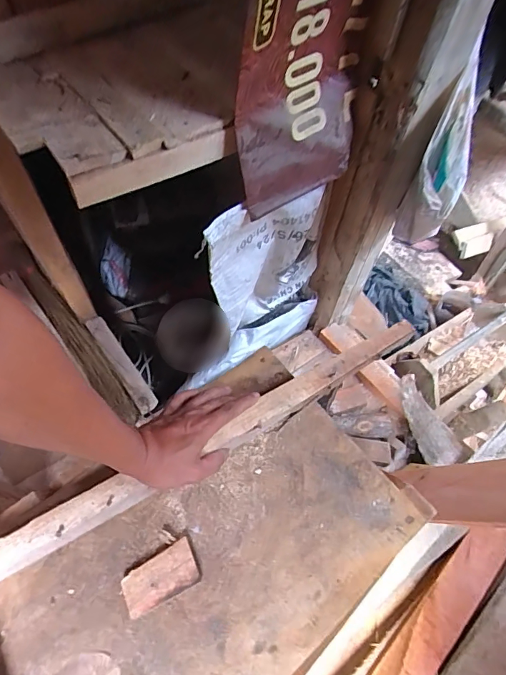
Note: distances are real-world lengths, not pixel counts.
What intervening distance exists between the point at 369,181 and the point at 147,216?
72.1cm

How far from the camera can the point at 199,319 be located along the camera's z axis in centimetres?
143.8

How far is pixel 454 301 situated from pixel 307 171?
114.7 cm

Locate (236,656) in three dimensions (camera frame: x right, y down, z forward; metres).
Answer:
(-0.016, 0.312, 0.424)

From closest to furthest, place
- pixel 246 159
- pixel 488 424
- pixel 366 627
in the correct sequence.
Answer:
pixel 246 159 → pixel 366 627 → pixel 488 424

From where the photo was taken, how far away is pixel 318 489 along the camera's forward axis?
1.655 feet

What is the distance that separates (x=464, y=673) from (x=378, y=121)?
1002mm

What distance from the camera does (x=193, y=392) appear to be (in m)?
0.534

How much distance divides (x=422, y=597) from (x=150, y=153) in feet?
3.201

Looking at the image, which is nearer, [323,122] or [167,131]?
[167,131]

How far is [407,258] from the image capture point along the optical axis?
1.875 meters

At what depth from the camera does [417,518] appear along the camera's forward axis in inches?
19.15

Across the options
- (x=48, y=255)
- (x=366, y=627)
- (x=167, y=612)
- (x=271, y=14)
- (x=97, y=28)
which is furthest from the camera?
(x=48, y=255)

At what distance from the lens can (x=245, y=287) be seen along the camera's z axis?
1.009 metres

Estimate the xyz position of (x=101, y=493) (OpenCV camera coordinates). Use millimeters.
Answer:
(-159, 163, 453)

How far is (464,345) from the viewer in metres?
1.335

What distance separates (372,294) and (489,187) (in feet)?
3.433

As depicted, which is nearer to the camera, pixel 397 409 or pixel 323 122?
pixel 323 122

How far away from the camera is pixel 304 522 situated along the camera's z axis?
0.486 meters

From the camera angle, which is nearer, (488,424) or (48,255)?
(48,255)

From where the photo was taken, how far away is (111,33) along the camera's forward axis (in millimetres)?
766

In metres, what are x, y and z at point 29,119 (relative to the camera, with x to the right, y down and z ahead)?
(-0.322, -0.315, 0.624)

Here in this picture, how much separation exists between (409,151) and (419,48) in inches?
6.39
